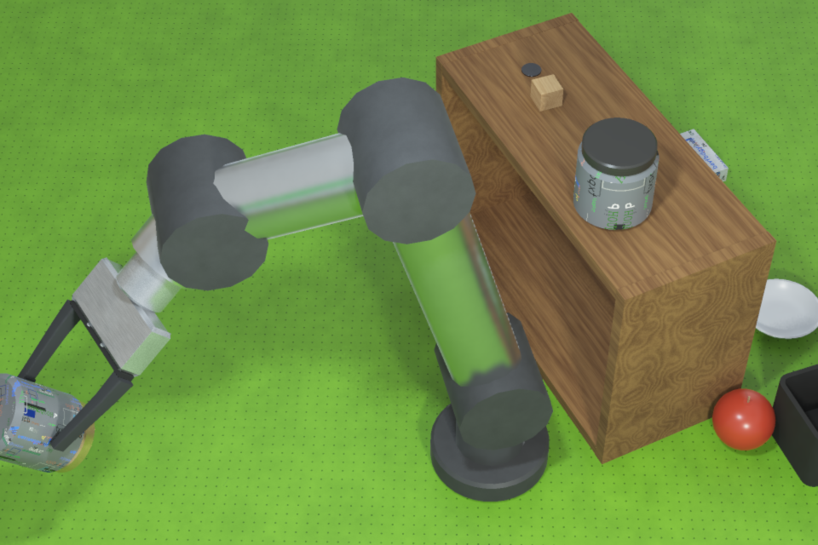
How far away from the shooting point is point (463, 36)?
2397 mm

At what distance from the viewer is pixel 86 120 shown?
227.5 cm

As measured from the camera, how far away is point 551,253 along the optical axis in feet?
6.77

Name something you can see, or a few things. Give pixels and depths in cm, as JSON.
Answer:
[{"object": "jar", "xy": [37, 426], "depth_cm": 157.1}, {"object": "block", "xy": [546, 93], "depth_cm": 181.1}]

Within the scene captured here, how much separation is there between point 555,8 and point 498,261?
0.57m

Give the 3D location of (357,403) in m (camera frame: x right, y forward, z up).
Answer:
(-0.064, 1.917, -0.163)

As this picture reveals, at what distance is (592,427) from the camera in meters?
1.87

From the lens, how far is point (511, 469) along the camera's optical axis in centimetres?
180.5

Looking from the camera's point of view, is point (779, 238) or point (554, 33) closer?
point (554, 33)

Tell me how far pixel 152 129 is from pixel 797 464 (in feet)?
3.41

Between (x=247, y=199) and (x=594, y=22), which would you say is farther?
(x=594, y=22)

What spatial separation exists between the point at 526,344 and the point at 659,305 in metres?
0.17

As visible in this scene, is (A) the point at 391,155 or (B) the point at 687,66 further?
(B) the point at 687,66

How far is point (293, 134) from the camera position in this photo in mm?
2249

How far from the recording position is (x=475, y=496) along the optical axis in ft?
5.93

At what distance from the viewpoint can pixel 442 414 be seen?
1861 millimetres

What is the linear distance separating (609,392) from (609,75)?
395mm

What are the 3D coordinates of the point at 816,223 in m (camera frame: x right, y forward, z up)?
(0.560, 2.117, 0.067)
